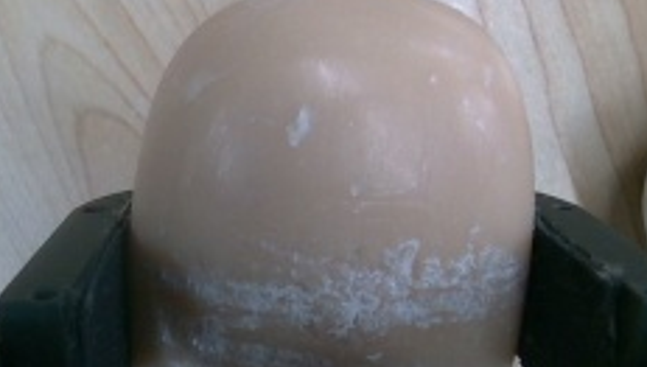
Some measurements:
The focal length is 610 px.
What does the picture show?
A smooth tan rounded object with patchy white residue sits between two black gripper fingers over a light wood-grain surface.
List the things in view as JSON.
["tan rounded object with white marks", "two black gripper fingers", "light wood-grain surface", "partly visible brownish object at the right edge"]
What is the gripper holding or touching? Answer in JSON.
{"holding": "smooth tan rounded object with white flaky marks, possibly a soap bar"}
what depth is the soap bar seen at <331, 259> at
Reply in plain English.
Around 0.070 m.
